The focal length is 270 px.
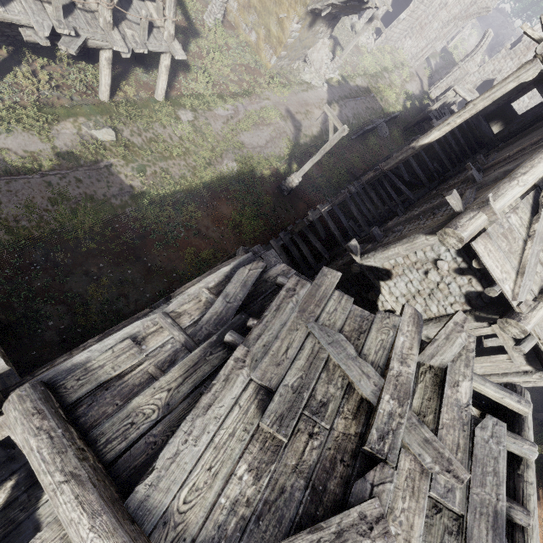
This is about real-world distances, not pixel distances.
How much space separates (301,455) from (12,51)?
15853 mm

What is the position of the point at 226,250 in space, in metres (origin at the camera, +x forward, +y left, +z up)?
(12.27, 2.05, 0.94)

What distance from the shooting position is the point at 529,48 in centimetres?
2705

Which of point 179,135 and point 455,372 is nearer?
point 455,372

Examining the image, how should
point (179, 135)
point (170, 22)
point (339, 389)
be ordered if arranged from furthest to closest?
point (179, 135) > point (170, 22) > point (339, 389)

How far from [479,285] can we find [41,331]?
1209 centimetres

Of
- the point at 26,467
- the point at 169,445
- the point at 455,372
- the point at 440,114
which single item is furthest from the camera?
the point at 440,114

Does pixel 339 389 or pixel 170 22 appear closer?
pixel 339 389

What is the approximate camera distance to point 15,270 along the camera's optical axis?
8055 mm

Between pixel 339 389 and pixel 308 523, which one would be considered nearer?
pixel 308 523

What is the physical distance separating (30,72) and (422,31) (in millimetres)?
38518

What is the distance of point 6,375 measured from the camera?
550 centimetres

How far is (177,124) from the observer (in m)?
13.1

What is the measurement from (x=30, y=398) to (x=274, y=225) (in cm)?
1216

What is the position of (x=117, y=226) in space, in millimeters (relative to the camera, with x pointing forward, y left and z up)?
(10086, 5721, 1686)

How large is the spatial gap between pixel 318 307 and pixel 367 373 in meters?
1.25

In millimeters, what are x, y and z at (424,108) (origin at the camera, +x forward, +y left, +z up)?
(30250, -17063, 18197)

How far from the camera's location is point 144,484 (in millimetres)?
2838

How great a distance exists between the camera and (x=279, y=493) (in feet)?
9.60

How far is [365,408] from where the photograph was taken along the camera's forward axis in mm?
3582

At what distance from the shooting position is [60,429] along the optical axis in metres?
3.06

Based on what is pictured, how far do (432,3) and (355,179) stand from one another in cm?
2615

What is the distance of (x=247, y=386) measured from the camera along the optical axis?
362 centimetres
